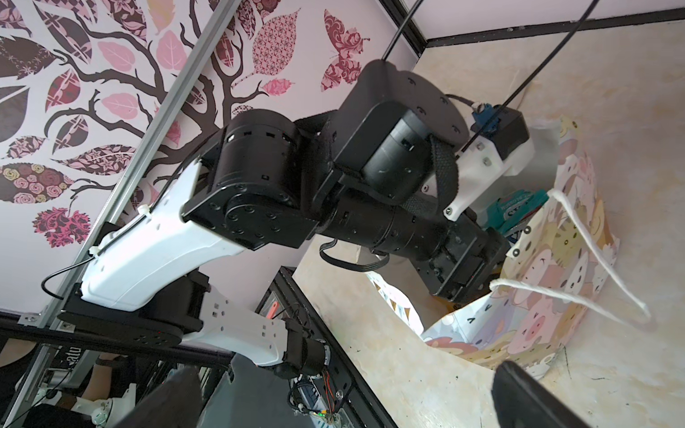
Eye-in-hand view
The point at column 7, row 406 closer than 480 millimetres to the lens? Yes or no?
no
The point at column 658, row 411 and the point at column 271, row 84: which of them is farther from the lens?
the point at column 271, row 84
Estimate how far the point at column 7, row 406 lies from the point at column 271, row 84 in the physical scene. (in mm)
947 millimetres
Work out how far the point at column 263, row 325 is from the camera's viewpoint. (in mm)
475 millimetres
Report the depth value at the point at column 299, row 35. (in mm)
717 millimetres
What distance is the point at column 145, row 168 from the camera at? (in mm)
625 millimetres
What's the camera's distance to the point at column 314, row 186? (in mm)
202 millimetres
